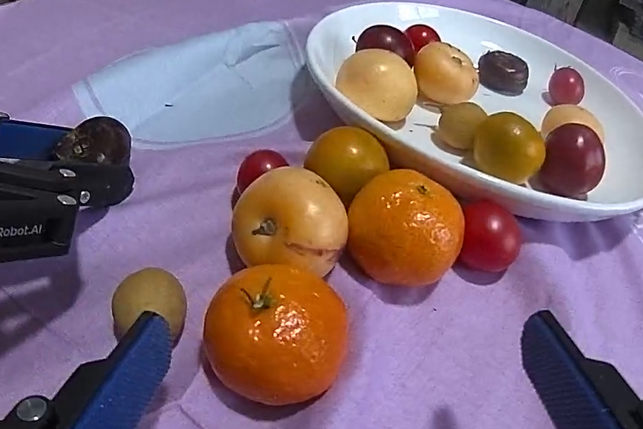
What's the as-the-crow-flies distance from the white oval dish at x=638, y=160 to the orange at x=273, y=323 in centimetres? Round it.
27

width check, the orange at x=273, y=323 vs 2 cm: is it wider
Yes.

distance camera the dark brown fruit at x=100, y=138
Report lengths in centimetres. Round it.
19

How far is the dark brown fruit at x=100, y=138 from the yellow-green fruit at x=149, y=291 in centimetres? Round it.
10

